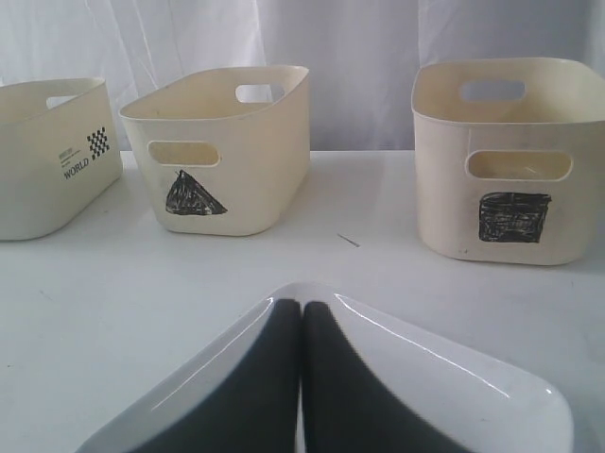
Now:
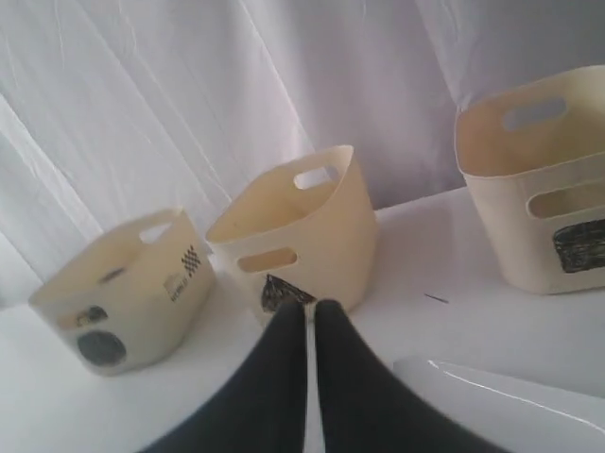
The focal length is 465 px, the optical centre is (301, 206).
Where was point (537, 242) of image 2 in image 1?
[464, 201]
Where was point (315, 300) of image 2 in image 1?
[225, 212]
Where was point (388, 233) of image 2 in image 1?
[317, 174]
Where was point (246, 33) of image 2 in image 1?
out of view
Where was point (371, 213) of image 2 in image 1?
[307, 148]
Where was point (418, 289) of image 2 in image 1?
[332, 229]
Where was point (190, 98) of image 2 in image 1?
out of view
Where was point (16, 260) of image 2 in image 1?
out of view
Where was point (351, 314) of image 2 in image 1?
[259, 235]
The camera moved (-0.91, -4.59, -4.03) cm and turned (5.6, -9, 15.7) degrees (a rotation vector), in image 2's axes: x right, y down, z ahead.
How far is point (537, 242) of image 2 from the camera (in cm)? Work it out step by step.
In image 1: (464, 201)
Lens distortion: small
Without the rotation = (464, 201) rotated by (-5.6, 9, -15.7) degrees = (549, 190)
Disparity in y = 190 - 242 = -52 px
Pixels from centre = 190 - 206 = -16 px
Depth = (focal length · move down - pixels from centre · move ahead) / disparity = (465 · (-4.59) - (-16) · (-4.03)) / (-52) = (-2134.35 - 64.48) / (-52) = -2198.83 / (-52) = 42.3 cm
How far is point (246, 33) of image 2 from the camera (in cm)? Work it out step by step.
In image 1: out of view, so can't triangulate
Depth by eye ≈ 77.5 cm
